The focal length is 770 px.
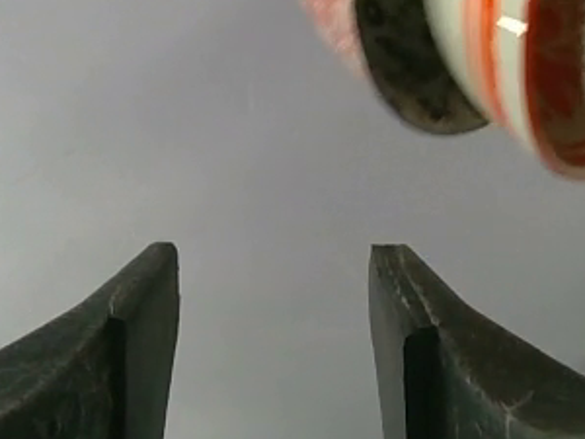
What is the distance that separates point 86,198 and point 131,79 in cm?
8.8

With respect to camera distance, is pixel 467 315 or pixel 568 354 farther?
pixel 568 354

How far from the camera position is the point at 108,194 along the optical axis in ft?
1.677

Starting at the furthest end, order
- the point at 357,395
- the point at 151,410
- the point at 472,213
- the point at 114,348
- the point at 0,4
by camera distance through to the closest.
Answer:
the point at 357,395, the point at 472,213, the point at 0,4, the point at 151,410, the point at 114,348

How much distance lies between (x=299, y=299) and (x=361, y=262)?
0.051 m

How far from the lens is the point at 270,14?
1.519 ft

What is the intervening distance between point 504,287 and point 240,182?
19.7cm

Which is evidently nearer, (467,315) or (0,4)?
(467,315)

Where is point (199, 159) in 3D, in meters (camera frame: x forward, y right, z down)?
(0.501, -0.060, -0.040)

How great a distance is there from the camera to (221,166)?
19.81 inches

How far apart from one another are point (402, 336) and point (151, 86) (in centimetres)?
40.4

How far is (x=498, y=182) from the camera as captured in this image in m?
0.505

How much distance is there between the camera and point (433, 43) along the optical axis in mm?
154

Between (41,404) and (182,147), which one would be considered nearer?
(41,404)

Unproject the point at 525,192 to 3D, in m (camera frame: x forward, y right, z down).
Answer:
(0.507, 0.155, -0.019)

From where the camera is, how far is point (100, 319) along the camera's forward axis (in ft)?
0.343

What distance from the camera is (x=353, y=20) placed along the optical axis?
0.145 m

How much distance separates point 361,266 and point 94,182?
0.188m

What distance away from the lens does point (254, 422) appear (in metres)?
0.585

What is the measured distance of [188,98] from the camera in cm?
48.5

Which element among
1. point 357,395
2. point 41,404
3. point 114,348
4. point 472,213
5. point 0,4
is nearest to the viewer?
point 41,404

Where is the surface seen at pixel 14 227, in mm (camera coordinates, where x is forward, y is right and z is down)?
(521, -187, 5)

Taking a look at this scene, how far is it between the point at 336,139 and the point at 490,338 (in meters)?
0.404
